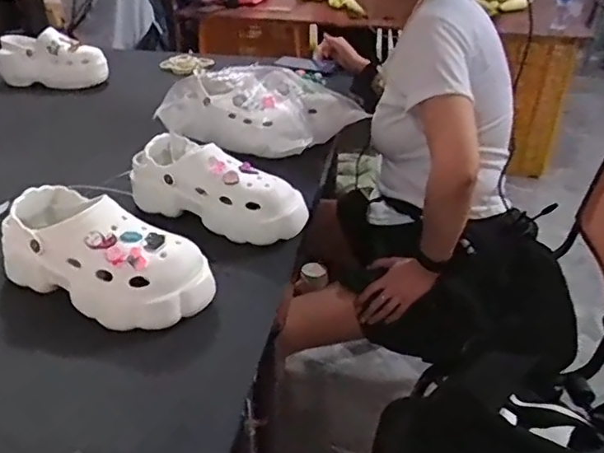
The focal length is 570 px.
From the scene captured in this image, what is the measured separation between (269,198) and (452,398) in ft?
1.219

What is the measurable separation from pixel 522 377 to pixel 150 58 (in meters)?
1.080

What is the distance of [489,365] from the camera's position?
1.081m

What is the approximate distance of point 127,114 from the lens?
131.1 cm

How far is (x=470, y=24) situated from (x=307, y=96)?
0.303 meters

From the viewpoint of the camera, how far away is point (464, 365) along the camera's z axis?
108.7cm

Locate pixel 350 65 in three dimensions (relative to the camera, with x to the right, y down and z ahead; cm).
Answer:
(12.3, -40.7, 145.1)

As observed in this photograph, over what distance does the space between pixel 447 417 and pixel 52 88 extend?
109.3 cm

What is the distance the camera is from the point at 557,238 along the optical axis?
2420 mm

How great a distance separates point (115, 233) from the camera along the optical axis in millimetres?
632

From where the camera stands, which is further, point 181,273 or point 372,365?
point 372,365

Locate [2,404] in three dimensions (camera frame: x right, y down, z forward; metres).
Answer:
(-0.284, 0.169, 0.543)

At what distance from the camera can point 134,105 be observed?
131.8 cm

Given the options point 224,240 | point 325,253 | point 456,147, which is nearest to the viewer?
point 224,240

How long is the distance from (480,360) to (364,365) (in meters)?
0.578

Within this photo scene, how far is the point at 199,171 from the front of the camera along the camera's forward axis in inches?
29.49

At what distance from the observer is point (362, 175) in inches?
67.37

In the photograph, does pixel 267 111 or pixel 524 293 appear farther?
pixel 524 293

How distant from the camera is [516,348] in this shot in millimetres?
1080

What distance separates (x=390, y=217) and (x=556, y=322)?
37.2cm

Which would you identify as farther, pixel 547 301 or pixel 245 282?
pixel 547 301

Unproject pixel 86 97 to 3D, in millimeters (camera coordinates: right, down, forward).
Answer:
(-492, -294, 1309)

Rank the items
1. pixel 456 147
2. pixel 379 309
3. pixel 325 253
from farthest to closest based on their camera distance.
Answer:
1. pixel 325 253
2. pixel 379 309
3. pixel 456 147
